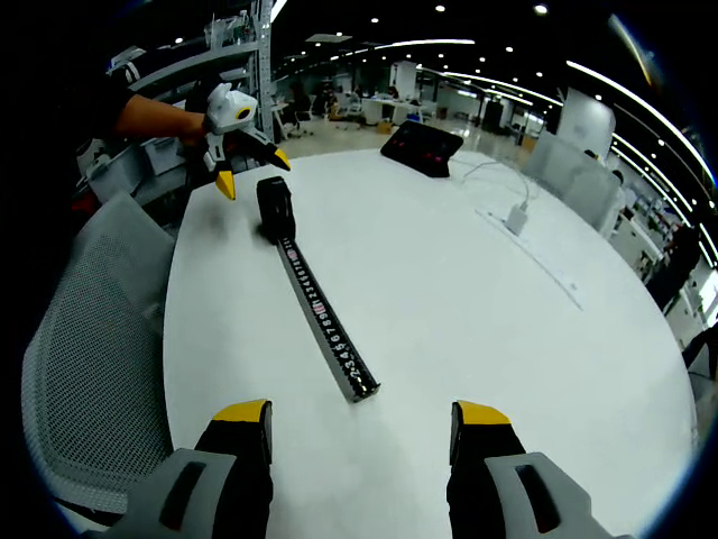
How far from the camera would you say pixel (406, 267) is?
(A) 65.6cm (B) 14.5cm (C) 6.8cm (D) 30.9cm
D
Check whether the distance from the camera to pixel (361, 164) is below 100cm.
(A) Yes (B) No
A
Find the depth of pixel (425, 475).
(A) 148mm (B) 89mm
A
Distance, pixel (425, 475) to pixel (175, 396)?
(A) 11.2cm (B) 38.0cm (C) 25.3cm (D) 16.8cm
C
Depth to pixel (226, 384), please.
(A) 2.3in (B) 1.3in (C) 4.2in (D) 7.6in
D
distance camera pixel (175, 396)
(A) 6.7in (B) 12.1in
A
